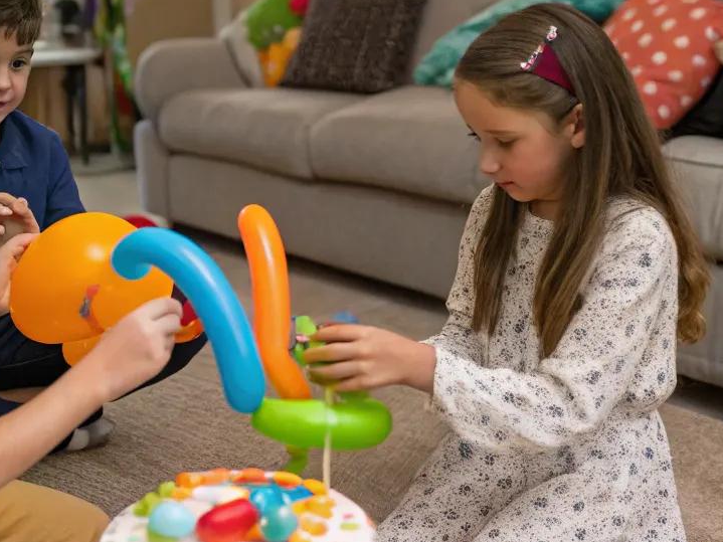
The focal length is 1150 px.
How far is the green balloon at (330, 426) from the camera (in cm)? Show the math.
Edge pixels: (251, 425), (392, 420)
Physical size ≈ 14.5 cm
Size in pixels = √((392 - 251)² + (425 - 420)²) = 141 px
Depth = focal length · physical size / size in pixels = 1150 · 14.5 / 141 = 118.3 cm
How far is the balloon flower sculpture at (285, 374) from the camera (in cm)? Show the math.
Edge pixels: (241, 210), (381, 443)
Physical size ≈ 29.4 cm
Size in pixels = √((381 - 241)² + (443 - 210)²) = 272 px
Depth = focal length · physical size / size in pixels = 1150 · 29.4 / 272 = 124.3 cm
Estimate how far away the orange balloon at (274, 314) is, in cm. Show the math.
Edge pixels: (253, 205), (289, 399)
Physical size ≈ 21.4 cm
Size in pixels = √((289 - 253)² + (399 - 205)²) = 197 px
Depth = focal length · physical size / size in pixels = 1150 · 21.4 / 197 = 124.9 cm
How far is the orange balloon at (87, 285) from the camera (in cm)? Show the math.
Edge pixels: (10, 316), (135, 230)
Physical size ≈ 17.0 cm
Size in pixels = √((135 - 10)² + (316 - 230)²) = 152 px
Depth = focal length · physical size / size in pixels = 1150 · 17.0 / 152 = 128.6 cm
